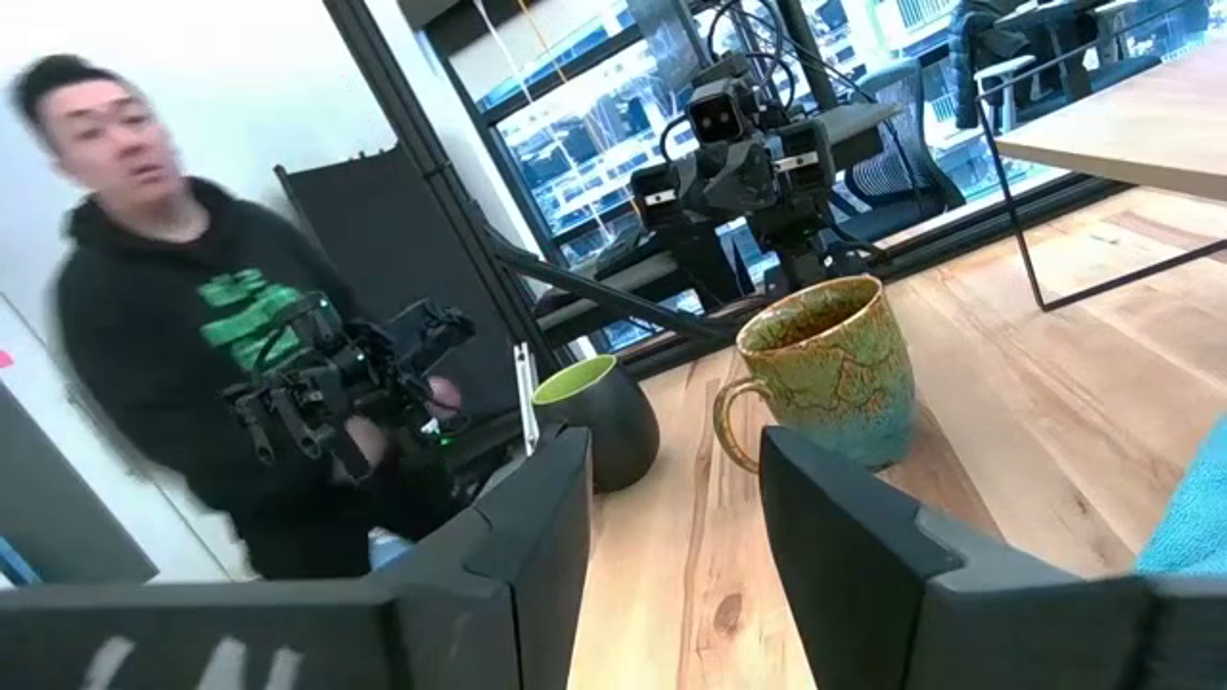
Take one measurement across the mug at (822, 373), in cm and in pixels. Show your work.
Real size ≈ 10.0 cm
Opposite edges: (750, 376), (911, 371)
Apparent size = √((911 - 750)² + (376 - 371)²) = 161 px
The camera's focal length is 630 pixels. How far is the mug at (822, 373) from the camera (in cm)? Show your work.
Distance = focal length × real size / apparent size = 630 × 10.0 / 161 = 39.1 cm
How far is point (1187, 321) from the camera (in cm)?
40.8
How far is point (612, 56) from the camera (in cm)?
338.8
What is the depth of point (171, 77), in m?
2.792
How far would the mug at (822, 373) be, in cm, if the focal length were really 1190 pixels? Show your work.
Distance = focal length × real size / apparent size = 1190 × 10.0 / 161 = 73.9 cm
